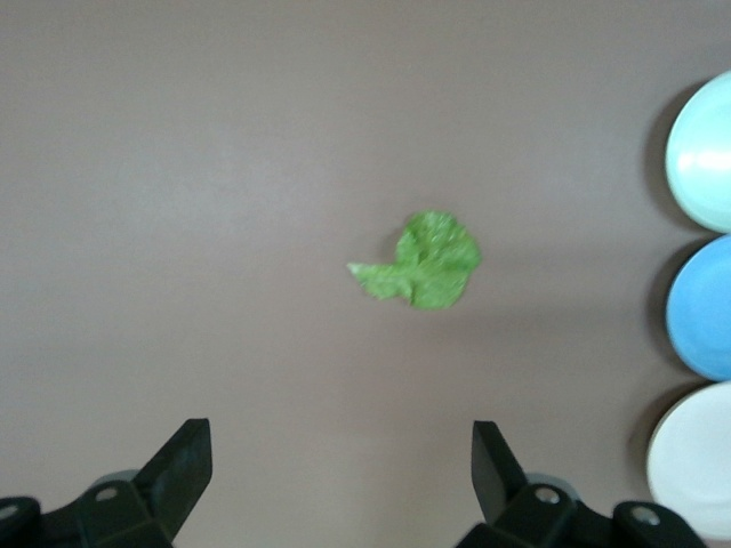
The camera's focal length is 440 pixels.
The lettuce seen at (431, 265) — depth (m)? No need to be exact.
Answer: about 0.58 m
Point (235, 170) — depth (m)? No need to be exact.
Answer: about 0.58 m
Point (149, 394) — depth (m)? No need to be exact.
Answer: about 0.63 m
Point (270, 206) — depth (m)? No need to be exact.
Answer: about 0.59 m
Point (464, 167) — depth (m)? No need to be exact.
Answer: about 0.58 m
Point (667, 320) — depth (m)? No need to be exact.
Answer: about 0.57 m
